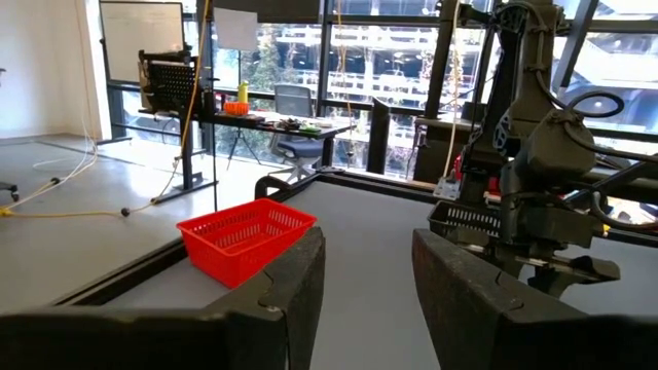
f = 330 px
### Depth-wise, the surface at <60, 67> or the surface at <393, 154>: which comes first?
surface at <393, 154>

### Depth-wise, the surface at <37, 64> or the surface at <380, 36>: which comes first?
surface at <380, 36>

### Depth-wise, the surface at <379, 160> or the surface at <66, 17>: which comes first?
surface at <379, 160>

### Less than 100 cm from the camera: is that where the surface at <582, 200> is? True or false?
true

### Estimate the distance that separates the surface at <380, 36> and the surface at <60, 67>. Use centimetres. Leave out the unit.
379

